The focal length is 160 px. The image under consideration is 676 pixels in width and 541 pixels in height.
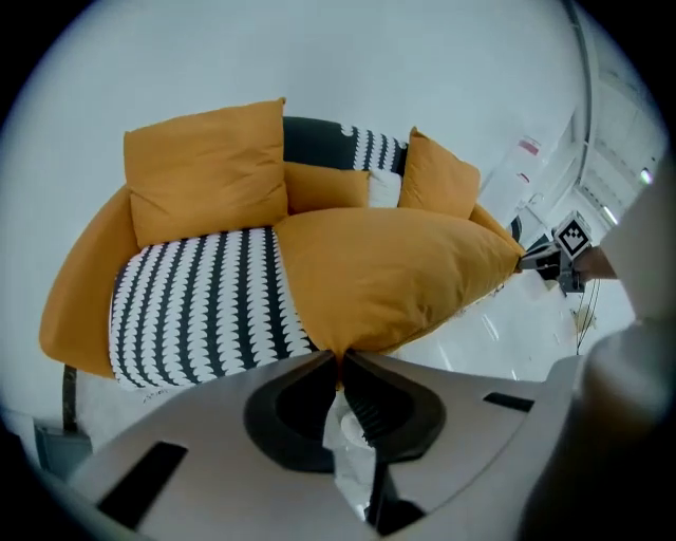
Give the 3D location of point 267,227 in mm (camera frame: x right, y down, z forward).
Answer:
(-200, -127, 438)

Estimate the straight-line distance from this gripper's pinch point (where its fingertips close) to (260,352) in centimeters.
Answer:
23.8

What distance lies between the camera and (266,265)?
365mm

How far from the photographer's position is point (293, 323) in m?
0.299

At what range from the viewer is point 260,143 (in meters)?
0.314

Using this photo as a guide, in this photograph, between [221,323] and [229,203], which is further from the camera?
[229,203]

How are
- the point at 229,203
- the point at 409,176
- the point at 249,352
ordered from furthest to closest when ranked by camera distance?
the point at 409,176 → the point at 229,203 → the point at 249,352

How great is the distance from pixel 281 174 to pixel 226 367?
486 mm

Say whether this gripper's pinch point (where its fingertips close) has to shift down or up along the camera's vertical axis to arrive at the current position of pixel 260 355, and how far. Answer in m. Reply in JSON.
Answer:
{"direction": "down", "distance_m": 0.107}

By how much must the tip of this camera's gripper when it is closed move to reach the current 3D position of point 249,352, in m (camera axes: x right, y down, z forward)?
(-0.171, 0.102, 0.151)

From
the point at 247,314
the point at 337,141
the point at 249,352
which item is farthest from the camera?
the point at 337,141

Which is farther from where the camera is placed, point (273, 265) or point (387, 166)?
point (387, 166)

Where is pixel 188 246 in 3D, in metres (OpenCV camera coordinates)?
(-0.409, -0.067, 0.346)

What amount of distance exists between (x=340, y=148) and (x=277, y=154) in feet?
0.867

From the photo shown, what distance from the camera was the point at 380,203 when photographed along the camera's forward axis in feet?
2.031

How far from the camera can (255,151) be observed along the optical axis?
0.317 meters

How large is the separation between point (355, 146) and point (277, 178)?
1.133 ft

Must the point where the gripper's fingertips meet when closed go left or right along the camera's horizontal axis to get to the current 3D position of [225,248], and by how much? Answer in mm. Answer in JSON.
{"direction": "left", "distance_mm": 299}

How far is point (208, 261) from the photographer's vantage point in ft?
1.107

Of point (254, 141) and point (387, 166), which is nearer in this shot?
point (254, 141)

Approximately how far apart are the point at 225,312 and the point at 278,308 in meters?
0.114

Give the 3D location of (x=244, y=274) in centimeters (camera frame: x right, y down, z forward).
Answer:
(-21.3, 0.8, 34.1)

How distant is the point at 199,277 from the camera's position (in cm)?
30.8

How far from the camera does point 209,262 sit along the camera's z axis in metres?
0.337

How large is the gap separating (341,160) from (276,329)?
59.6 cm

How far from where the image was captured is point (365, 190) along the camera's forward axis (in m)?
0.577

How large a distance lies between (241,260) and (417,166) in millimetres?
707
